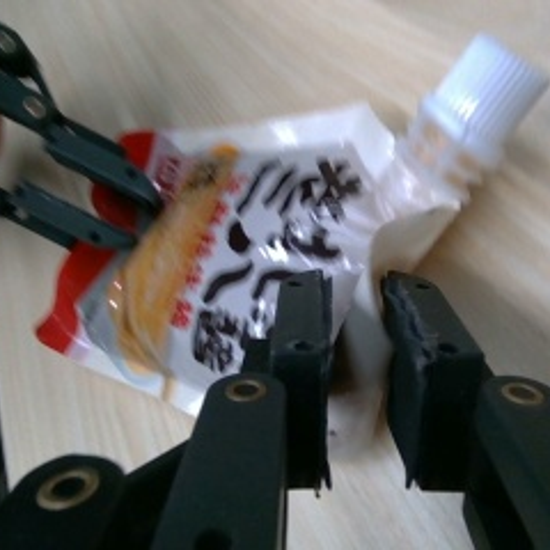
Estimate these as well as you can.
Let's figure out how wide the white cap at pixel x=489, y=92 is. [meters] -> roughly 0.017 m
